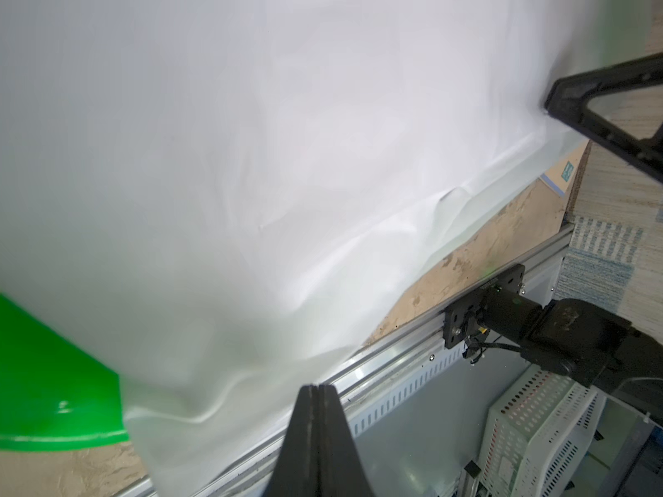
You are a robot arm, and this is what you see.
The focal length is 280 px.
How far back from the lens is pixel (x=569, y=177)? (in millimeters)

473

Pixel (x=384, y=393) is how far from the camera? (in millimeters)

364

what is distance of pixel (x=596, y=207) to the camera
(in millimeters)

537

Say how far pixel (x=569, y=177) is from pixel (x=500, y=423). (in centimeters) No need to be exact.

48

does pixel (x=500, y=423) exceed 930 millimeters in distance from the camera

nope

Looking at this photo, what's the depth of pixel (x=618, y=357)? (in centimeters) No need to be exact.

31

